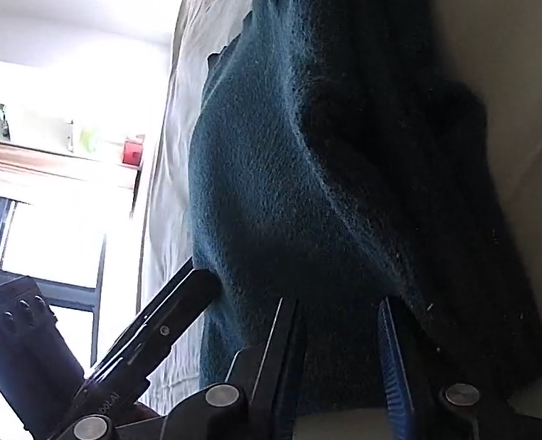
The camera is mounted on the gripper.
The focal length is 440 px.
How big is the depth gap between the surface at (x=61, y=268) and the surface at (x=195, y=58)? 1.69 m.
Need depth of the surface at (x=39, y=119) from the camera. 2.49 m.
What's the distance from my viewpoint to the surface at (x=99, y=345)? 2.44 m.
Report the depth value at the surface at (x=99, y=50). 2.26 m.
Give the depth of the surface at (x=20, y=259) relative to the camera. 2.49 m.
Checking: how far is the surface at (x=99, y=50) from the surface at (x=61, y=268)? 1.34 m.
